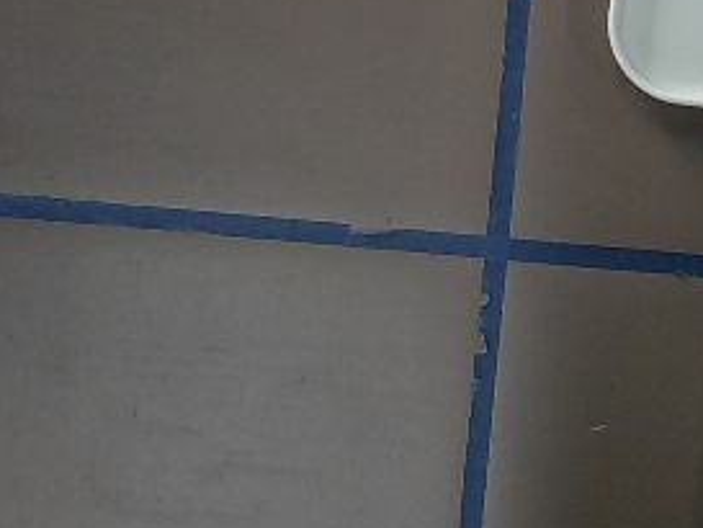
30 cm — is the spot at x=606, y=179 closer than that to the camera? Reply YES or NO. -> NO
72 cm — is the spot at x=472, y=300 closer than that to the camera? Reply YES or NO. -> YES
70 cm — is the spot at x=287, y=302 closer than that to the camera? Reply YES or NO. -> YES
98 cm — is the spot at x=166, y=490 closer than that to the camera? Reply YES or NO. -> YES
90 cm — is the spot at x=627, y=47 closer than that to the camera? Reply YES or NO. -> YES
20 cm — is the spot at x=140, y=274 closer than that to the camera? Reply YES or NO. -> NO
